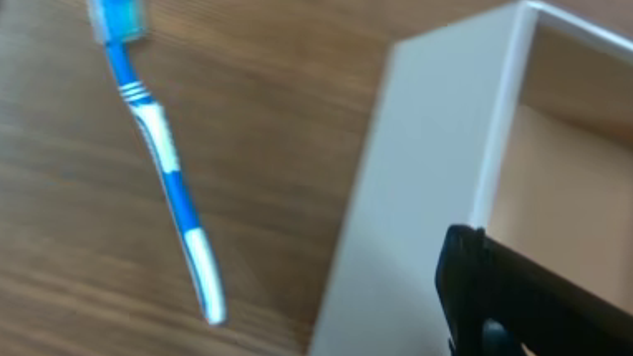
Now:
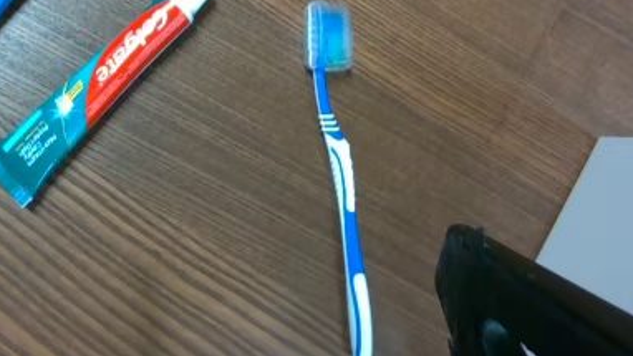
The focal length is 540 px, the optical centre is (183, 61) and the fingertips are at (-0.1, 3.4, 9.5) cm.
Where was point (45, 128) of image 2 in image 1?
out of view
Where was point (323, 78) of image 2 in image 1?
[121, 50]
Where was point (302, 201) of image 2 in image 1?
[128, 174]
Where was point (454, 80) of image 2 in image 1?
[253, 23]
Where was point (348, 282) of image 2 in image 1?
[184, 240]
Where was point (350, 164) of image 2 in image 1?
[163, 126]
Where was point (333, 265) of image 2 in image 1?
[171, 228]
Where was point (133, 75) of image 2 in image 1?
out of view
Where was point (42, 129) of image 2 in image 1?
out of view
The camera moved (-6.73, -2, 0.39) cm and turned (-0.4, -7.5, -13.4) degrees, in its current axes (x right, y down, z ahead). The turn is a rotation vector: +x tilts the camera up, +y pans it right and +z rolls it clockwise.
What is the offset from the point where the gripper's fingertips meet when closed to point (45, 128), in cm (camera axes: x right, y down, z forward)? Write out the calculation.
Same point in image 1: out of view, so can't triangulate
Estimated depth ≈ 26.2 cm
Right of the camera = (x - centre x) × depth / focal length = (45 - 183) × 26.2 / 540 = -6.7 cm
Down from the camera = (y - centre y) × depth / focal length = (128 - 61) × 26.2 / 540 = 3.3 cm
From the fingertips = (right, down, depth) - fingertips = (-6.7, 3.3, 26.2) - (-0.1, 3.4, 9.5) = (-6.6, -0.1, 16.7) cm
Between the fingers? no
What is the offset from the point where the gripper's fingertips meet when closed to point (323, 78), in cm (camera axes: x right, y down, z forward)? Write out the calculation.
Same point in image 1: (121, 50)
Lens distortion: small
With the camera's turn undone = (121, 50) rotated by (0.4, 7.5, 13.4) degrees = (196, 41)
Shift in x = 196 - 323 = -127 px
Pixels from centre = 196 - 183 = 13 px
Depth = (focal length × move right - pixels from centre × move ahead) / shift = (540 × (-6.73) - 13 × 0.39) / (-127) = (-3634.2 - 5.07) / (-127) = -3639.27 / (-127) = 28.7 cm
Right of the camera = (x - centre x) × depth / focal length = (323 - 183) × 28.7 / 540 = 7.4 cm
Down from the camera = (y - centre y) × depth / focal length = (78 - 61) × 28.7 / 540 = 0.9 cm
From the fingertips = (right, down, depth) - fingertips = (7.4, 0.9, 28.7) - (-0.1, 3.4, 9.5) = (7.5, -2.5, 19.2) cm
Between the fingers? no
